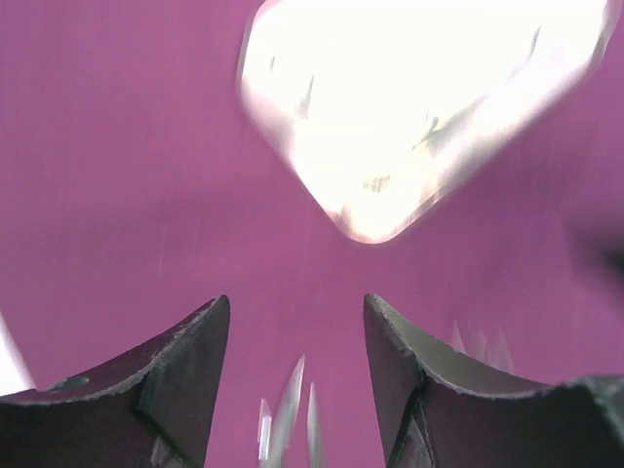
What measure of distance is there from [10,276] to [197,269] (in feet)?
0.404

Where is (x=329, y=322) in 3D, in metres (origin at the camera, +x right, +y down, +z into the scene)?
(0.008, 0.064, 0.284)

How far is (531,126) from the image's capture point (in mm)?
285

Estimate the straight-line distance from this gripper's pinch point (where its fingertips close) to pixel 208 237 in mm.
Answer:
138

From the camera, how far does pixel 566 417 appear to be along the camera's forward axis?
38 mm

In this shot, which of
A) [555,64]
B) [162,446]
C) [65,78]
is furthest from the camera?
[555,64]

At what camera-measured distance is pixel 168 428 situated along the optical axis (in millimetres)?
83

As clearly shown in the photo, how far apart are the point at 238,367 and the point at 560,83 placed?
32.1cm

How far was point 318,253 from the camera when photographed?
27.6cm

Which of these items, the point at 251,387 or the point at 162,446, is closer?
the point at 162,446

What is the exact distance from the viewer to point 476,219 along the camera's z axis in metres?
0.289

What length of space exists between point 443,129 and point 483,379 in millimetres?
240

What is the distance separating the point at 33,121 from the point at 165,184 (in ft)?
0.295

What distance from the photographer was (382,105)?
0.880 ft

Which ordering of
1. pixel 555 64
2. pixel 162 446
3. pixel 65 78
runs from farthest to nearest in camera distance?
pixel 555 64 → pixel 65 78 → pixel 162 446

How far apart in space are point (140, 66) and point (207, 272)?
14.3cm

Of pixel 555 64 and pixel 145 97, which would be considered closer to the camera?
pixel 145 97

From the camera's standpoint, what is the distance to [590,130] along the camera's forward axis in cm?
29.2

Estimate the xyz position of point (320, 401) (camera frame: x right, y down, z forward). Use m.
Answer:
(0.001, 0.127, 0.292)

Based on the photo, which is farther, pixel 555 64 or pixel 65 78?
pixel 555 64

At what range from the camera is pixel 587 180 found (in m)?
0.297

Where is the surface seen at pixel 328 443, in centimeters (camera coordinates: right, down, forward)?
(0.8, 16.3, 29.8)

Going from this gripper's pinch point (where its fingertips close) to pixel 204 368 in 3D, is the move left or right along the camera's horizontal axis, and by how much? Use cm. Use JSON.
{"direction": "left", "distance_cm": 2.5}

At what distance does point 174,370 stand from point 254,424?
231 millimetres

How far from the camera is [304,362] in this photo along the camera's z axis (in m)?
0.286

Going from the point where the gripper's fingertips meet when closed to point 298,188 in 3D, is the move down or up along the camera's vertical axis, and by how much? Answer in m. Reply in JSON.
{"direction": "up", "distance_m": 0.059}

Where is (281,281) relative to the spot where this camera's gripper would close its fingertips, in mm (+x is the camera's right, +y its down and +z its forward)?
(-19, 8, 127)
